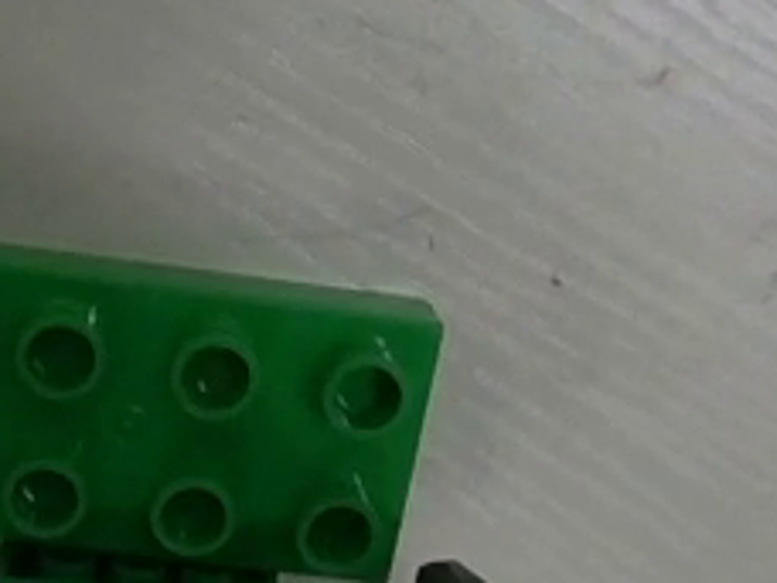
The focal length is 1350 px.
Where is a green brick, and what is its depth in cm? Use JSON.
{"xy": [46, 397], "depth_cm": 13.9}
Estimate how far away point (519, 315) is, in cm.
15.2
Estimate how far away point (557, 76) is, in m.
0.14
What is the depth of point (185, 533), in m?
0.15
